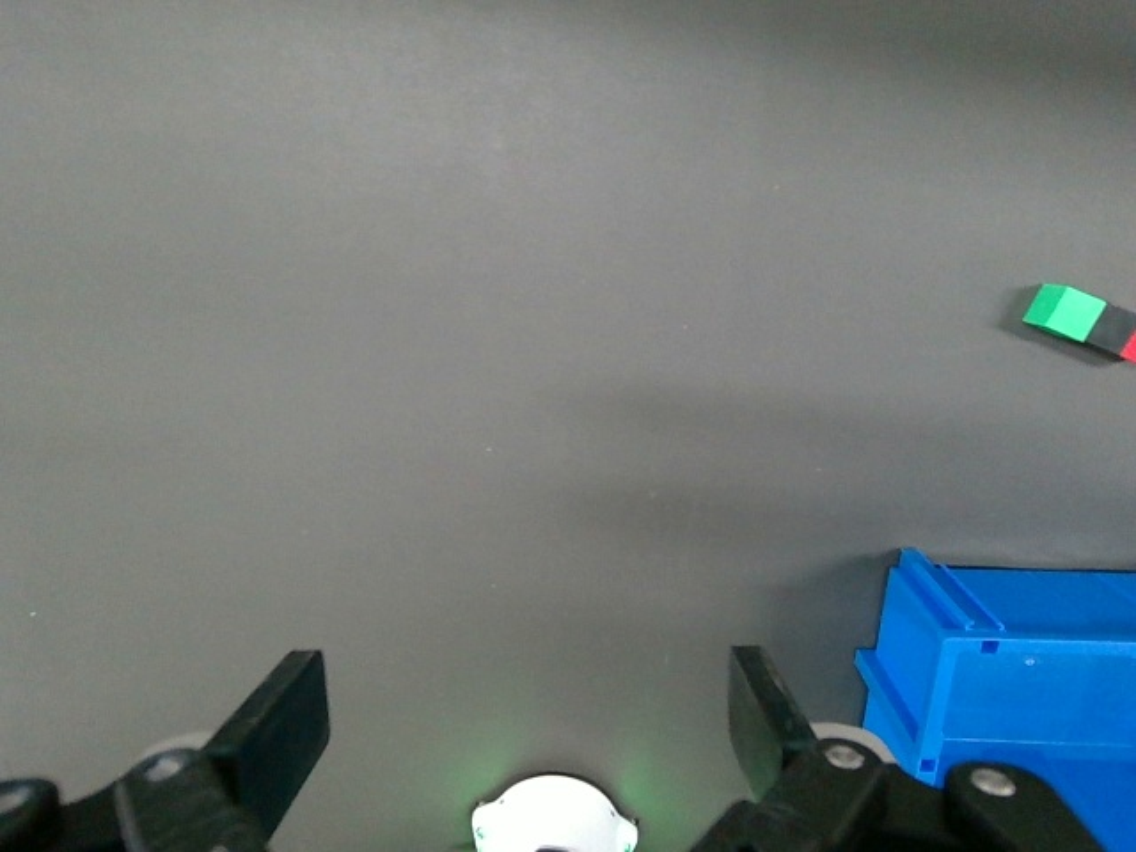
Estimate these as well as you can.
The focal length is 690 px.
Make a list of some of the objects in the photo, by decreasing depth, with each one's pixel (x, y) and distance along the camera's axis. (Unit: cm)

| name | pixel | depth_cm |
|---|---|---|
| blue plastic bin | [1033, 670] | 68.2 |
| green black red block | [1060, 309] | 55.0 |

